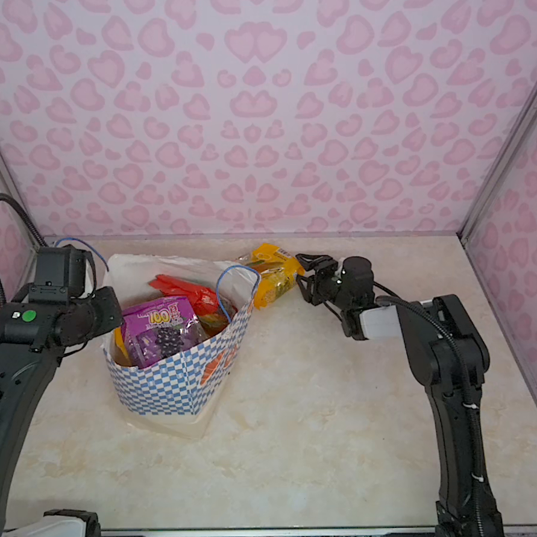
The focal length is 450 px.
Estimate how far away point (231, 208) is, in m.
1.199
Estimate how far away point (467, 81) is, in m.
0.942
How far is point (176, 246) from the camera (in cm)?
122.5
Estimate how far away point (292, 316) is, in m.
1.081
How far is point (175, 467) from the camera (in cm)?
84.9
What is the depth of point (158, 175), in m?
1.113
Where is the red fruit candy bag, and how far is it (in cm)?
(205, 301), 86.2 cm
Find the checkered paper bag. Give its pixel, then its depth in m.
(185, 393), 0.751 m
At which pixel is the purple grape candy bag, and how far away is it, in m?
(155, 331), 0.779 m
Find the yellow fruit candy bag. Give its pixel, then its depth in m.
(122, 353), 0.823 m
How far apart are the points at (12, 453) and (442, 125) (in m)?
1.040
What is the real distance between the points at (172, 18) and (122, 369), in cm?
65.4
